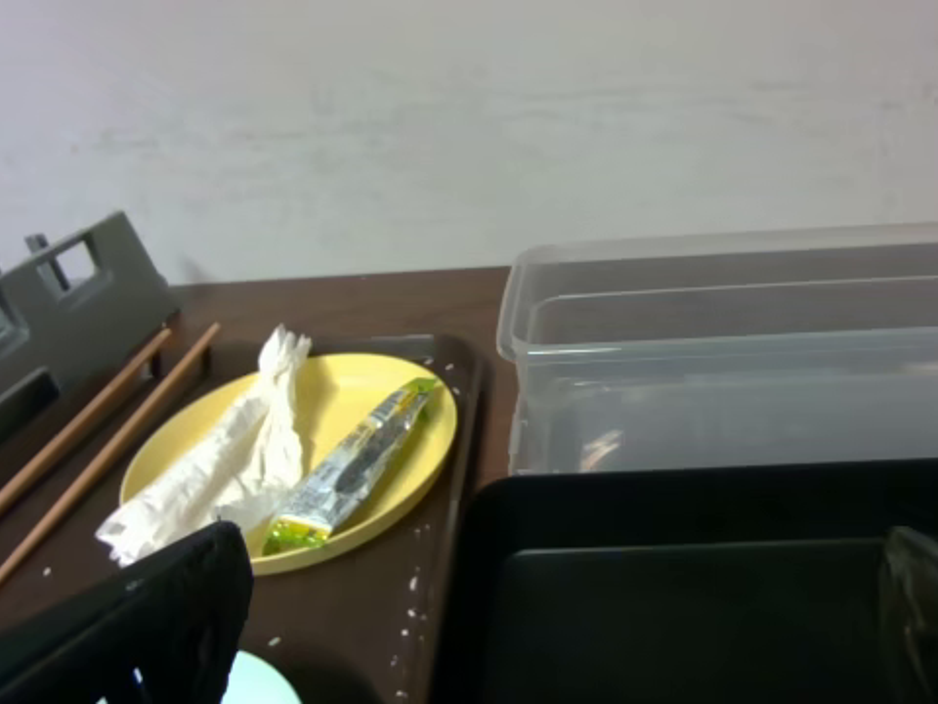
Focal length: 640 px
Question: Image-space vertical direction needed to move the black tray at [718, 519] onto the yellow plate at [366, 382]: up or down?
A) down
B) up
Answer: B

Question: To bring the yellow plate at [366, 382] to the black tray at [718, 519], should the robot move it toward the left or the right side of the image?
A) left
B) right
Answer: B

